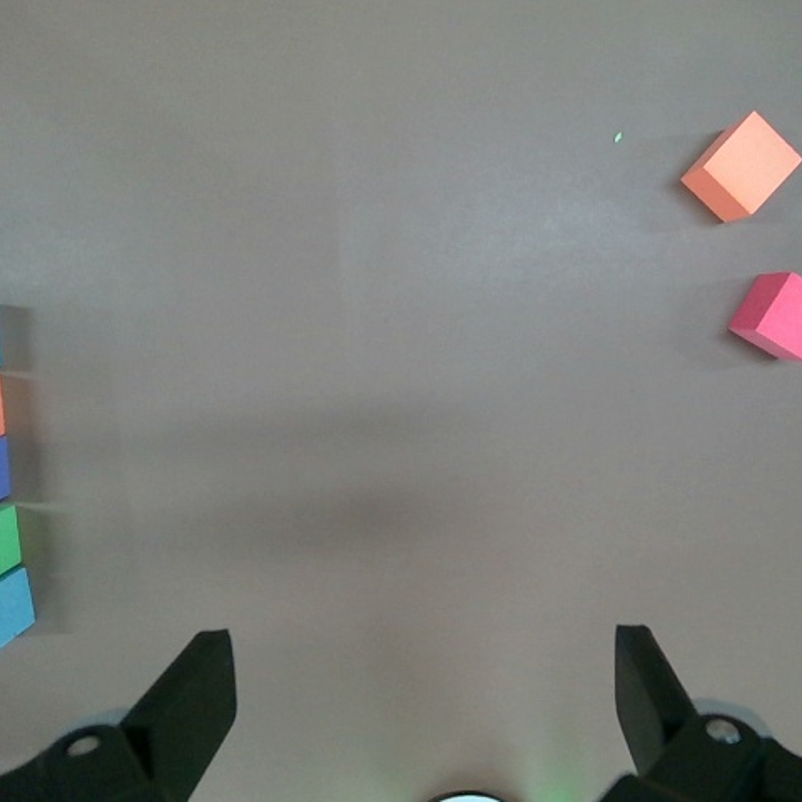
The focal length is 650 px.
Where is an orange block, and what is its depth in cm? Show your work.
Position in the image: (749, 162)
Endpoints: (715, 142), (769, 196)
Size in pixels = sqrt((769 - 715)^2 + (196 - 142)^2) = 76 px
Physical size ≈ 6.6 cm
Depth = focal length * physical size / size in pixels = 650 * 6.6 / 76 = 56.4 cm
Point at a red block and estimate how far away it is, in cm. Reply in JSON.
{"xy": [789, 316], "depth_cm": 56.9}
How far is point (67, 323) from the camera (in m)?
0.609
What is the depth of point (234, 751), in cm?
68.5
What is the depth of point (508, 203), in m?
0.603
